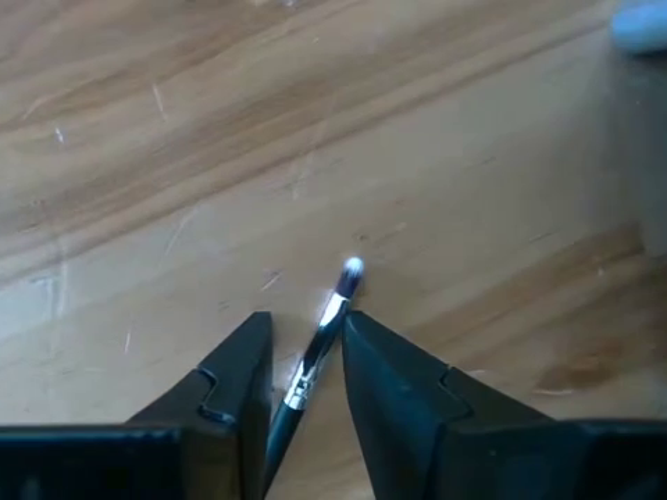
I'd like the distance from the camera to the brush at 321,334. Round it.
About 11 centimeters.
